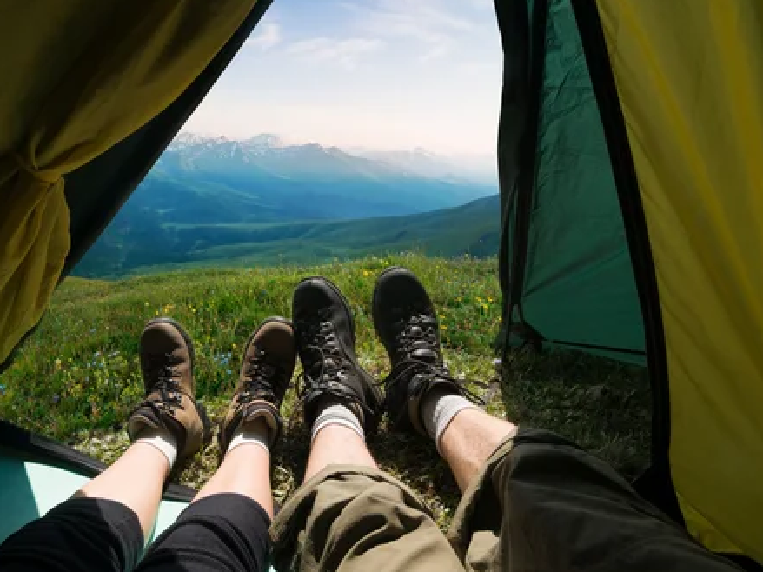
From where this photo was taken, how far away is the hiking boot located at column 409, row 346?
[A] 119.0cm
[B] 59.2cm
A
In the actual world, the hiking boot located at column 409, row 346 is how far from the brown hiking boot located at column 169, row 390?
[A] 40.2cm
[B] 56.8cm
A
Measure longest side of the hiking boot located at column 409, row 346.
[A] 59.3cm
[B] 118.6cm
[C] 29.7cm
C
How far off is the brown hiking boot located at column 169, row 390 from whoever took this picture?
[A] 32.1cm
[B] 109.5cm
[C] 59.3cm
B
